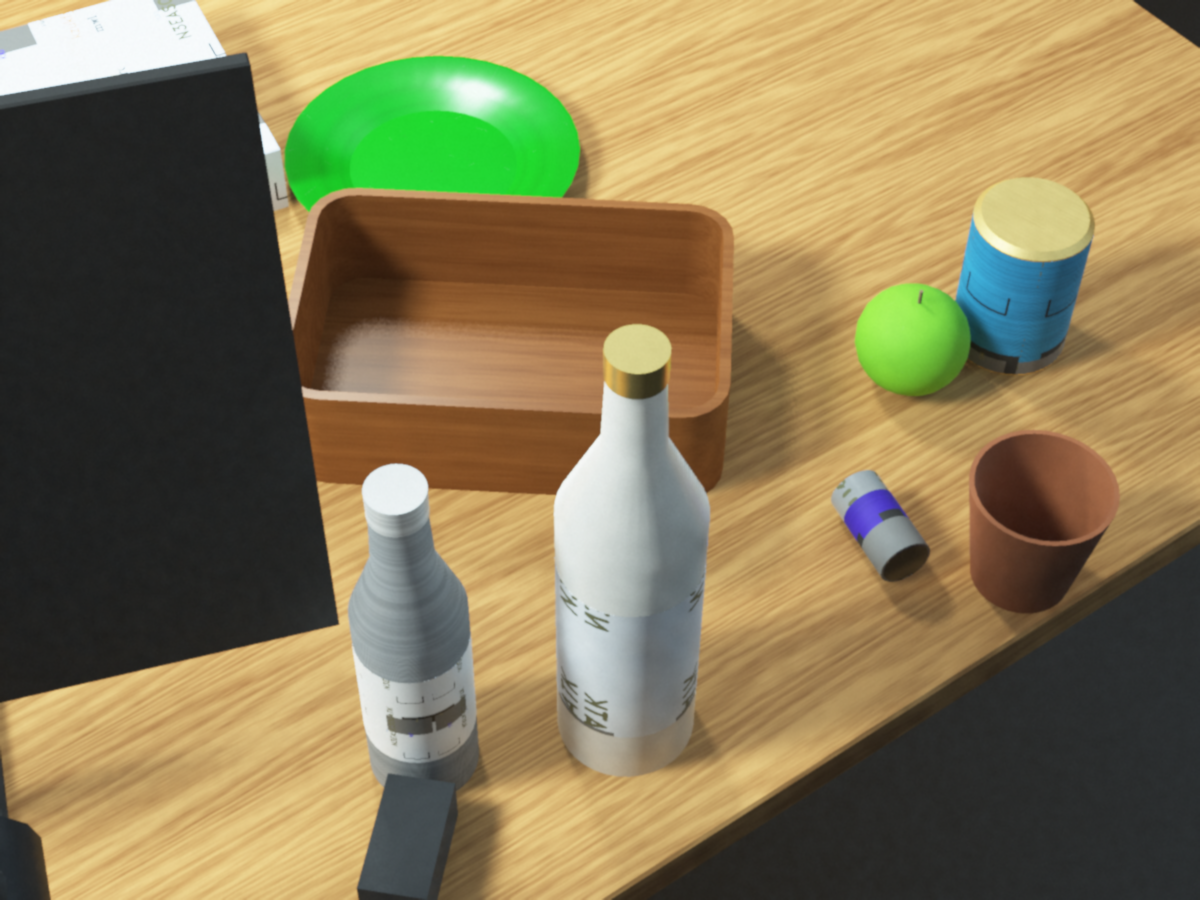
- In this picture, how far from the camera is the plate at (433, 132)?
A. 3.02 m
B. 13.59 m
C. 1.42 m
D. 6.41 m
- C.
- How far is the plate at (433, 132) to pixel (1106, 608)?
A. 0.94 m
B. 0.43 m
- A.
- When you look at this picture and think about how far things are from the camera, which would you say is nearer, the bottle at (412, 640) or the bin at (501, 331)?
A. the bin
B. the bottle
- B.
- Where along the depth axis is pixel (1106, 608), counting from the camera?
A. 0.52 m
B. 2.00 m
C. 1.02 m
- B.
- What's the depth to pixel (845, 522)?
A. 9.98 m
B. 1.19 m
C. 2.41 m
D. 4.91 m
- B.
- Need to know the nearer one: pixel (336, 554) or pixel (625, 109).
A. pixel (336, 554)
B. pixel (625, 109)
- A.
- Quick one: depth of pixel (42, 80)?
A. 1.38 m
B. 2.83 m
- A.
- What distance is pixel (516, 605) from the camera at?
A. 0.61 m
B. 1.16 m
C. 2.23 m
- B.
